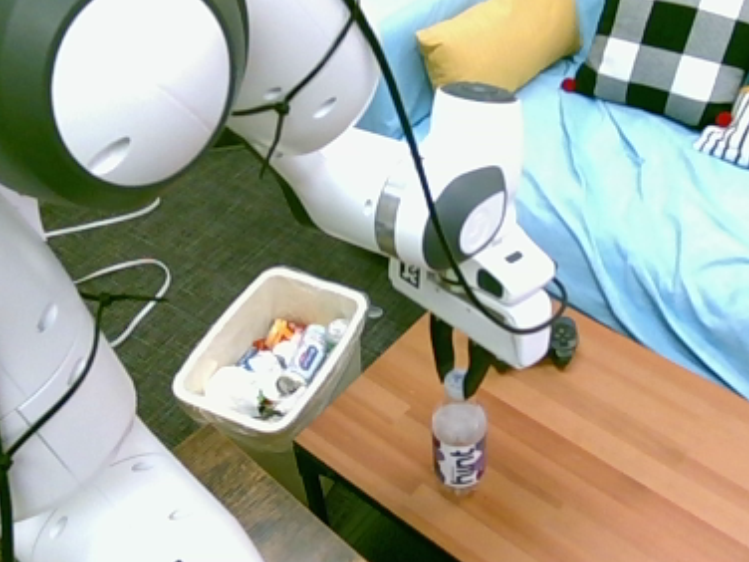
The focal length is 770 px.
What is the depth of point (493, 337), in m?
0.767
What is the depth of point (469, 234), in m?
0.627
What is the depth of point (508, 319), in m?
0.737
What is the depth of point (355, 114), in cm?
43.9
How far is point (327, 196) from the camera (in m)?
0.645
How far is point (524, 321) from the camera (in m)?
0.720
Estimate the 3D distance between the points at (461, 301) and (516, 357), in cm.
8.3
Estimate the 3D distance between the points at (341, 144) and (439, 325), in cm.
26.7
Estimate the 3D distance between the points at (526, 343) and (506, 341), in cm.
2.6
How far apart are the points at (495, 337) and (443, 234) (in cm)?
18.8
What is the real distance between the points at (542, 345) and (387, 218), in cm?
22.7
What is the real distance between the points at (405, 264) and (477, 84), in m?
0.225
